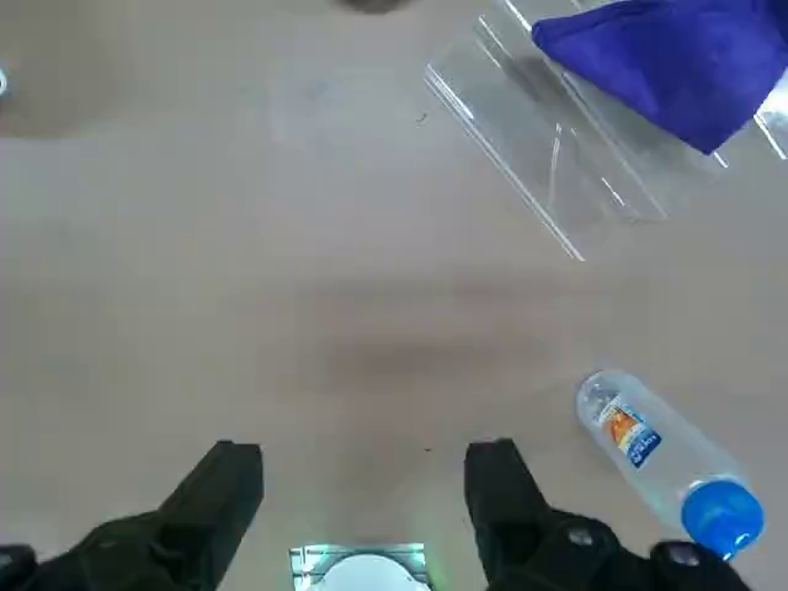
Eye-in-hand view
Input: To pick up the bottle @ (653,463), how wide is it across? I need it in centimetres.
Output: 8.7 cm
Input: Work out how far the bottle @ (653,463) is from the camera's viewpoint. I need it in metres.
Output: 0.459 m
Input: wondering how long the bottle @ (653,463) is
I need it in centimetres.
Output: 24.5 cm
